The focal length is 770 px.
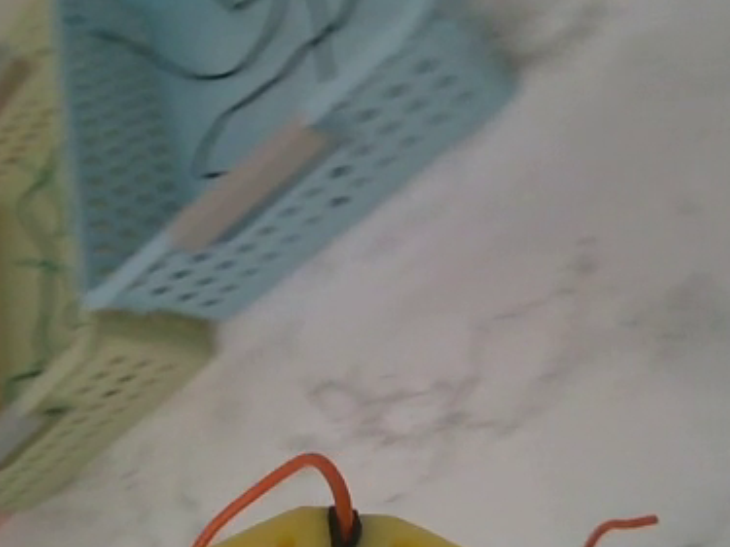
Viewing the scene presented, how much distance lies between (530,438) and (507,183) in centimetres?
10.3

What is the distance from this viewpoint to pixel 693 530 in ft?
0.792

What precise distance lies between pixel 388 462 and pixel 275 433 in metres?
0.069

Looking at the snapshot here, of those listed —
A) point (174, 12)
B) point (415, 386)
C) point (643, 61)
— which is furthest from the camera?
point (174, 12)

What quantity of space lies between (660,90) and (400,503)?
18.8 cm

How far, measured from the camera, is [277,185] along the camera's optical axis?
0.305m

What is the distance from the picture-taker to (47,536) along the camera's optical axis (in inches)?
18.53

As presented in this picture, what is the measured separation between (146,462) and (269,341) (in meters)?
0.110

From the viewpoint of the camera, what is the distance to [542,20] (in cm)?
32.6

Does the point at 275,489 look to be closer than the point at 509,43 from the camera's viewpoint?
No

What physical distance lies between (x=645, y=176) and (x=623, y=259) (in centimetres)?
3.2

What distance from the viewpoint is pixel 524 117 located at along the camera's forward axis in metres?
0.320

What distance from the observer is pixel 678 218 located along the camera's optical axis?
0.880ft

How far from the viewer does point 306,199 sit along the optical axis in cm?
32.9

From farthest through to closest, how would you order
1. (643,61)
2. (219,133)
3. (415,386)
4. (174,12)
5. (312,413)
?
(174,12), (219,133), (312,413), (415,386), (643,61)

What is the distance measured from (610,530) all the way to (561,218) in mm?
113

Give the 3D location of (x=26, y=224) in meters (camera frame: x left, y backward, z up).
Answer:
(0.261, -0.580, 0.038)

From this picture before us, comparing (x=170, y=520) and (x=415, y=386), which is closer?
(x=415, y=386)

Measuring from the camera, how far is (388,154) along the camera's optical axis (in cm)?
32.3

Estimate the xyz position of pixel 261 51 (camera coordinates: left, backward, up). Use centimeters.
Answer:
(6.0, -44.0, 12.8)

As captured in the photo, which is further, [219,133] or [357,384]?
[219,133]

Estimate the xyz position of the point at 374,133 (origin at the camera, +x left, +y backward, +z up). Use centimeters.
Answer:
(-0.4, -30.3, 5.5)

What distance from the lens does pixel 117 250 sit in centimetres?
37.7
